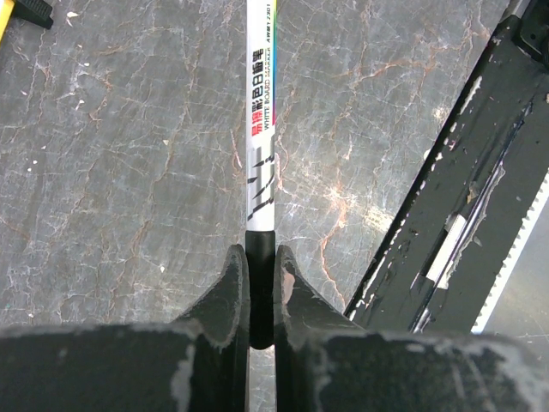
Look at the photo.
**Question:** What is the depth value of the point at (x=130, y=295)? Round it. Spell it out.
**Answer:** Thirty centimetres

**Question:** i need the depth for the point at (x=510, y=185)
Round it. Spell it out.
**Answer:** Thirty-seven centimetres

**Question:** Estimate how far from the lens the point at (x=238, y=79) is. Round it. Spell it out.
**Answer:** Thirty-two centimetres

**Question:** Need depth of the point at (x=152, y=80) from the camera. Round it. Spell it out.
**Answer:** Thirty-one centimetres

